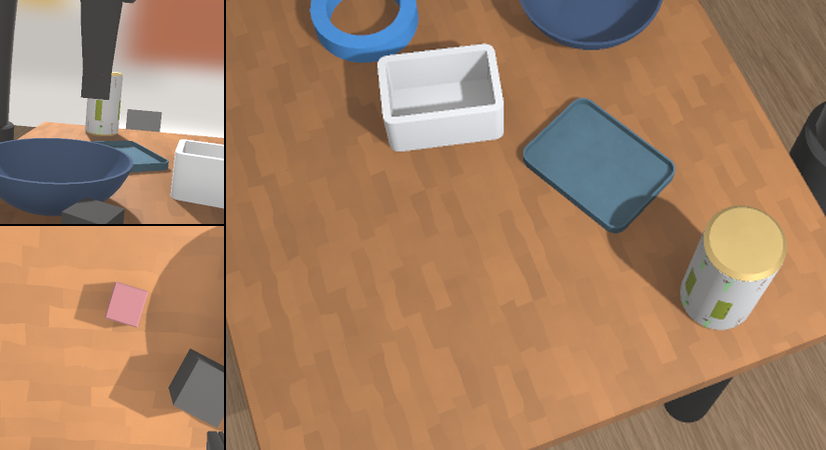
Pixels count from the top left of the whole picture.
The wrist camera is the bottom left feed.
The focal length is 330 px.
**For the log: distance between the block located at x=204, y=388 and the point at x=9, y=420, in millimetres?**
~146 mm

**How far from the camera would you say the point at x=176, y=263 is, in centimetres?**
The depth is 23.0 cm.

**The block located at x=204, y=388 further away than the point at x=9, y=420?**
No

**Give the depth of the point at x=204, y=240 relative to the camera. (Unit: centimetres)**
It's about 22.6 cm away.

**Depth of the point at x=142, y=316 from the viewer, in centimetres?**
Maybe 23.8 cm.

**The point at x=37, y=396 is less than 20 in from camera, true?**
Yes

